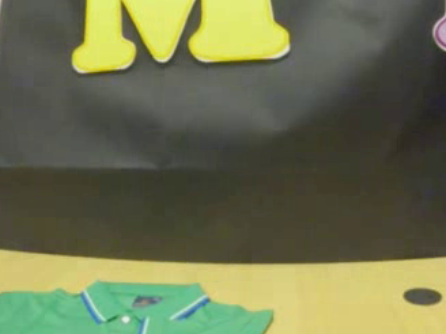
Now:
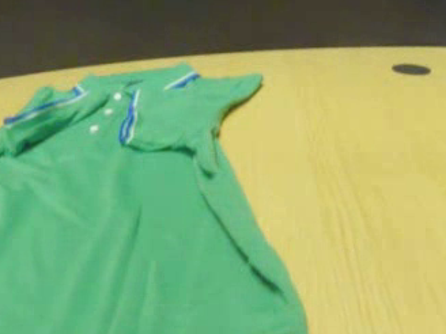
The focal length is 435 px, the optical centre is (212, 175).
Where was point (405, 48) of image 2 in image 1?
[418, 261]
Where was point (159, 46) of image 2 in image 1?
[171, 247]
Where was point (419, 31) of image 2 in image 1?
[434, 244]
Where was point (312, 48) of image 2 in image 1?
[324, 259]
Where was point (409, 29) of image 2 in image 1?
[425, 242]
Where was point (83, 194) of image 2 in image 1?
out of view
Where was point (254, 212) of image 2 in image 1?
out of view
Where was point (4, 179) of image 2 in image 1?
out of view
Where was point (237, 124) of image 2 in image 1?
out of view
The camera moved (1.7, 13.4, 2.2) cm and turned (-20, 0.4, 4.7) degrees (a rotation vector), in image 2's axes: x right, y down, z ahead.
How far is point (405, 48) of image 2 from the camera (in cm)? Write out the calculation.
Same point in image 1: (418, 261)
Lens distortion: too large to triangulate
Depth: about 63.5 cm
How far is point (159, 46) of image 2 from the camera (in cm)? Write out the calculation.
Same point in image 1: (171, 247)
Lens distortion: too large to triangulate
Depth: about 69.0 cm
